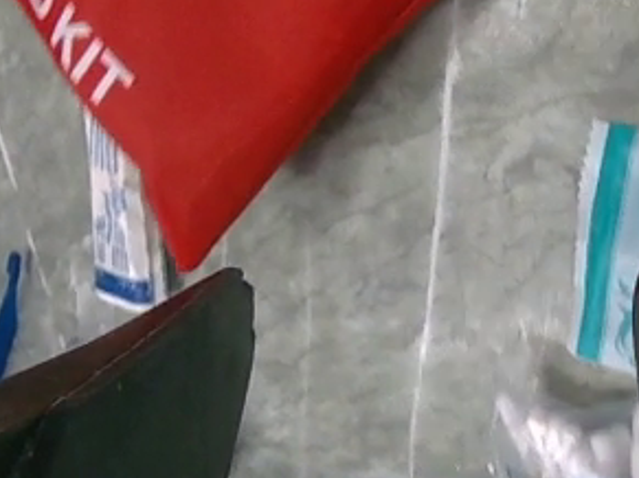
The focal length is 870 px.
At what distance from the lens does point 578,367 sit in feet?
0.696

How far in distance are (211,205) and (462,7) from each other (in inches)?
3.13

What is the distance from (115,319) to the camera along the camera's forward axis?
12.62 inches

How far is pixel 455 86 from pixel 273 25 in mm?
49

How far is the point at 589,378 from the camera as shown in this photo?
0.210 metres

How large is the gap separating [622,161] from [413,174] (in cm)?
5.9

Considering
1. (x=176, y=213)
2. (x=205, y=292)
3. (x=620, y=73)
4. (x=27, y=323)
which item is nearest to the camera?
(x=205, y=292)

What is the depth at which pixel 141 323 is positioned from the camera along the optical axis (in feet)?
0.398

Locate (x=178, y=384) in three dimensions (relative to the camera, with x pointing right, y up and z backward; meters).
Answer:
(-0.017, -0.018, -0.115)

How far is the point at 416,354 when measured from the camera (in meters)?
0.244

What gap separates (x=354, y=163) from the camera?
241mm

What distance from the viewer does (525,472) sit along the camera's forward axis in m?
0.208

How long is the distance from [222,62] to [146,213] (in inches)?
3.69

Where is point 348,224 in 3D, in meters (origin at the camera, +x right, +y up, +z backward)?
(0.008, 0.004, -0.247)

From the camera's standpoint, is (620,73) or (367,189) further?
(367,189)

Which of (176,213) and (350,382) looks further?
(350,382)

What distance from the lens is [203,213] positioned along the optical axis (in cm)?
22.6

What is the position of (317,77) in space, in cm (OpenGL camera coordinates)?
(0.0, 3.7, -20.1)

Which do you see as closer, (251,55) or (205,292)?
(205,292)

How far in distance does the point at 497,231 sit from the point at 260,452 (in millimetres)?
123

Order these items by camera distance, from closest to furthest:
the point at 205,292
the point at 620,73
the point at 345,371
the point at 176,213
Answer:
the point at 205,292 → the point at 620,73 → the point at 176,213 → the point at 345,371

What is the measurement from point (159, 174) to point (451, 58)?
0.078m

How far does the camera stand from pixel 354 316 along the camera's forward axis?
0.255m
